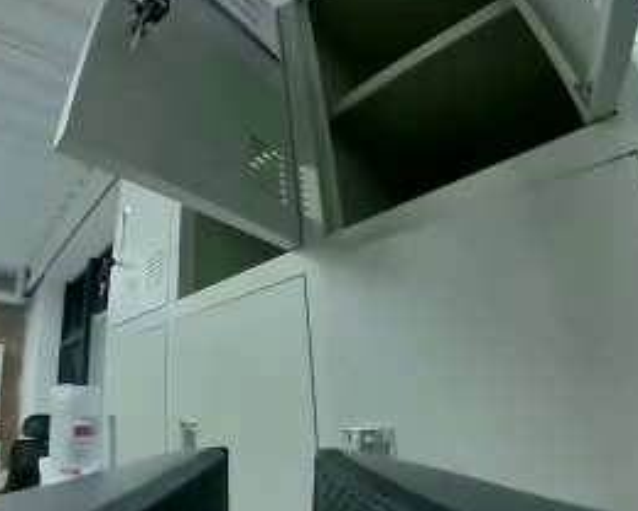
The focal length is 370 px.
<question>Between the surface at [347, 111] and the surface at [8, 313], which is nearer the lens?
A: the surface at [8, 313]
B: the surface at [347, 111]</question>
<answer>B</answer>
<question>Is the surface at [533, 458] more remote from the camera than the surface at [425, 492]?
A: No
B: Yes</question>
<answer>B</answer>
<question>Which sits in front relative to the camera, the surface at [509, 347] or the surface at [195, 47]?
A: the surface at [509, 347]
B: the surface at [195, 47]</question>
<answer>A</answer>
